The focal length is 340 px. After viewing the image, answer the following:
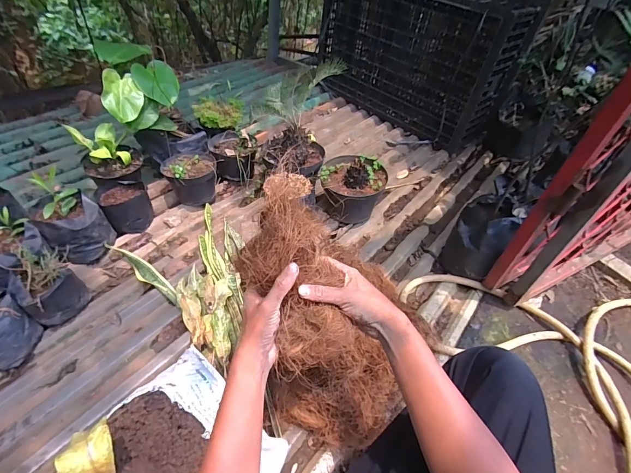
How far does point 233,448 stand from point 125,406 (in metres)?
0.383

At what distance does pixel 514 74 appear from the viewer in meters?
1.428

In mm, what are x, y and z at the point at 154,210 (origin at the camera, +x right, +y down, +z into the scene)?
(-523, -84, 1092)

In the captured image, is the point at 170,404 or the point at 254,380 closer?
the point at 254,380

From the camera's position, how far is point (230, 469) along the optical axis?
325 mm

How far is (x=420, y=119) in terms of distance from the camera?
1.518 m

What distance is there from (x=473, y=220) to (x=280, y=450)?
681 mm

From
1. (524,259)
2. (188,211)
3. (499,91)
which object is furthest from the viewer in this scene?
(499,91)

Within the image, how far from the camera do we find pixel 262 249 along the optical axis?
406 mm

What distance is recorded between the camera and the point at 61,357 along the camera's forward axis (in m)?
0.742

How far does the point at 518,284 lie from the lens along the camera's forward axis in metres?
0.888

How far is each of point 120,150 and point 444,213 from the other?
1.091m

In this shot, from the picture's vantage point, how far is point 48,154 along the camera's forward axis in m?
1.232

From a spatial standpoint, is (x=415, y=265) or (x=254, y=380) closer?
(x=254, y=380)

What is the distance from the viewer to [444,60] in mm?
1356

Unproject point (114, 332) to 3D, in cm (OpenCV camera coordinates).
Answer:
(-47.8, 22.9, 80.1)

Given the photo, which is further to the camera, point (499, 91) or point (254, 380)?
point (499, 91)

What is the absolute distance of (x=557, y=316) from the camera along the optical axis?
0.934 m

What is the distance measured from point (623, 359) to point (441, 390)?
0.778m

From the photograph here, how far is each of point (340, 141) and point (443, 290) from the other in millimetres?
832

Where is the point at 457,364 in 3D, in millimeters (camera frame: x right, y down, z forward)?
(195, 176, 462)

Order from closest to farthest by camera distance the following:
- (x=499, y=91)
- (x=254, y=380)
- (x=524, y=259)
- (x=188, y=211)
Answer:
(x=254, y=380) < (x=524, y=259) < (x=188, y=211) < (x=499, y=91)

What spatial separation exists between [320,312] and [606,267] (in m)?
1.118
